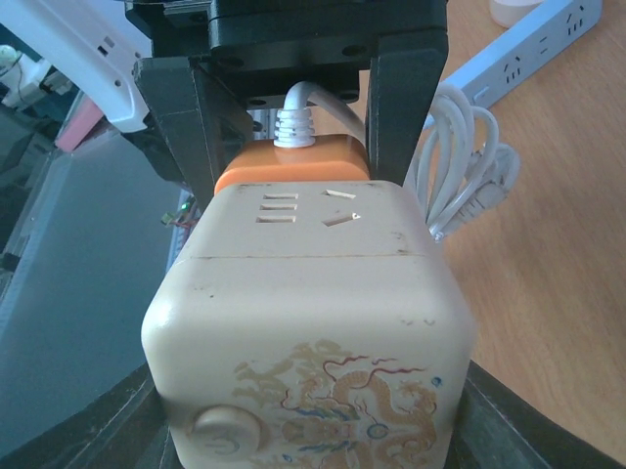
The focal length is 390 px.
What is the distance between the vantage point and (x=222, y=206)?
0.094m

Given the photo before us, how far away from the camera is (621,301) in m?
0.251

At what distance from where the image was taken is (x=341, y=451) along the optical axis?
0.075m

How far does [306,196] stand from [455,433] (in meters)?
0.062

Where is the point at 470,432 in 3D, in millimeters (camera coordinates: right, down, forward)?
(30, 38, 71)

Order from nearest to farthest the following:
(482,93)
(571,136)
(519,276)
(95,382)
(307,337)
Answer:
(307,337)
(519,276)
(571,136)
(482,93)
(95,382)

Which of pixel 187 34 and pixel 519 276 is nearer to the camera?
pixel 187 34

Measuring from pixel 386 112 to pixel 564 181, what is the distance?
0.264m

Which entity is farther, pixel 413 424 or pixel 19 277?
pixel 19 277

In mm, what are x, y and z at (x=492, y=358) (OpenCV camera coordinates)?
(129, 89, 270)

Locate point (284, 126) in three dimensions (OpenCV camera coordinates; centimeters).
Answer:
(-0.8, -3.4, 12.5)

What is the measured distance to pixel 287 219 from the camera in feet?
0.288

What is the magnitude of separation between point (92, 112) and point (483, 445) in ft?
3.039

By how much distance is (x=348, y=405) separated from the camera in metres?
0.070

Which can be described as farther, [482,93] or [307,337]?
[482,93]

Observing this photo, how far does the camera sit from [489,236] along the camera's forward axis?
0.313 meters

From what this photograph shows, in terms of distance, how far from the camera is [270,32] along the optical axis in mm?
111

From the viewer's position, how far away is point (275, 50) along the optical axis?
0.380 feet

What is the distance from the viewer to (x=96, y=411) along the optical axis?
6.2 centimetres

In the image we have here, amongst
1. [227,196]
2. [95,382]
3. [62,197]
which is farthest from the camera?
[62,197]

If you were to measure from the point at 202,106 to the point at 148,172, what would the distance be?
1.838 feet

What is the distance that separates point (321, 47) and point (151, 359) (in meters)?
0.097

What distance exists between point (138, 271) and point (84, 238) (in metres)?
0.180
